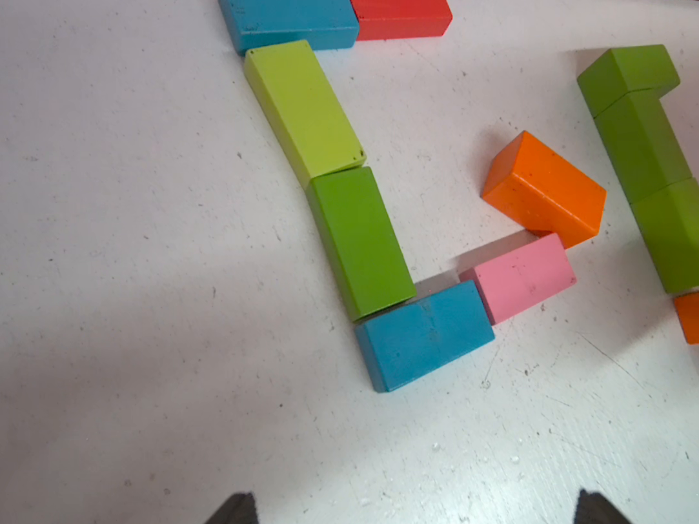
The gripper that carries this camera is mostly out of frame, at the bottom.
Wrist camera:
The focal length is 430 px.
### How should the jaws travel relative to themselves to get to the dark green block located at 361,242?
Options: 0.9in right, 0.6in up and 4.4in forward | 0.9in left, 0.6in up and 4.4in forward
0.9in left, 0.6in up and 4.4in forward

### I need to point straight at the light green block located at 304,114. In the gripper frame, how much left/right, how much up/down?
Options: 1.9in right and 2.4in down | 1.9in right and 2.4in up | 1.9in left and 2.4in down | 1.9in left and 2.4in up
1.9in left and 2.4in up

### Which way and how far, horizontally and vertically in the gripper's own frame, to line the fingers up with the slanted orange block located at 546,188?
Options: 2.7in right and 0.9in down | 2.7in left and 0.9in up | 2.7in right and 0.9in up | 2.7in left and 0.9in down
2.7in right and 0.9in up

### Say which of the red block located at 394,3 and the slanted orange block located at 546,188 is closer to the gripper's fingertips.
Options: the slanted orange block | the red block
the slanted orange block

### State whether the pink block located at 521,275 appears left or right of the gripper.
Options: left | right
right

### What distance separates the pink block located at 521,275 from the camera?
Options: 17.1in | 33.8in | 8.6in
8.6in

